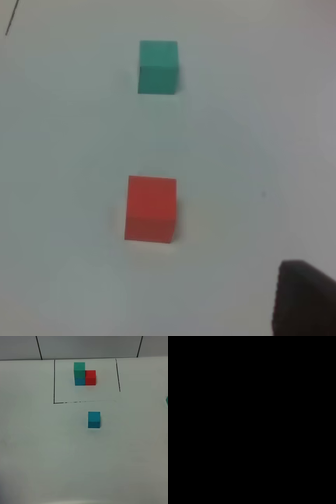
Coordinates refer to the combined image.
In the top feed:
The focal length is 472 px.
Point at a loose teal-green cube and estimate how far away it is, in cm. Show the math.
Position in the image: (158, 67)
Edge pixels: (158, 40), (158, 94)
Size in the image = 94 - 40 = 54 px
Physical size: about 5.7 cm
Depth = focal length * physical size / size in the image = 472 * 5.7 / 54 = 49.8 cm
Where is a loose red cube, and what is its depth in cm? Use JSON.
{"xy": [152, 208], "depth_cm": 37.7}
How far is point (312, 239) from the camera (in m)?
0.410
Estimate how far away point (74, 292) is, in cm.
37.7
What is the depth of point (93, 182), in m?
0.446
